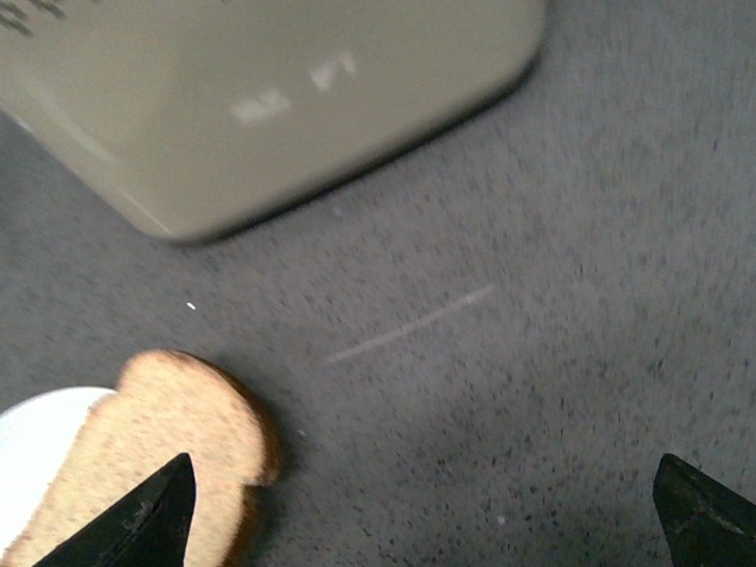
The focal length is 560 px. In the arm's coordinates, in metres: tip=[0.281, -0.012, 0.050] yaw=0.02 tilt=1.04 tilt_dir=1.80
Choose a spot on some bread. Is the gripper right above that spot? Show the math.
Bread: pixel (176, 406)
Spot straight below the gripper: (500, 555)
Error right in the image ≈ -0.127 m
Error up in the image ≈ 0.060 m
Image right, in the arm's axes = (cos(yaw), sin(yaw)) = (cos(0.02), sin(0.02)) = (1.000, 0.020)
Image up, in the arm's axes = (-sin(yaw), cos(yaw)) = (-0.020, 1.000)
Move = error right × image right + error up × image up = -0.127 × (1.000, 0.020) + 0.060 × (-0.020, 1.000) = (-0.128, 0.057) m
Target = tip + move = (0.281, -0.012) + (-0.128, 0.057) = (0.153, 0.045) m
Length of the move = √((-0.128)² + 0.057²) = 0.140 m
Lined up (within 0.02 m)? 0.140 ≥ 0.02, so no
